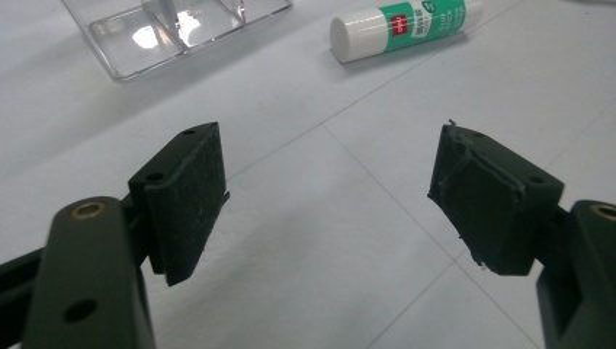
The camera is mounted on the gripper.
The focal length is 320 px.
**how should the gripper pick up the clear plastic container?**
gently, by its rim

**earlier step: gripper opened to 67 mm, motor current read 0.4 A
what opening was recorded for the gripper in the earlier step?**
67 mm

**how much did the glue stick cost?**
can't tell from a photo

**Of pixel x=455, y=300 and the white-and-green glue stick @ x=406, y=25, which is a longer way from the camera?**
the white-and-green glue stick @ x=406, y=25

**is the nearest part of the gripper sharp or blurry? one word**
blurry

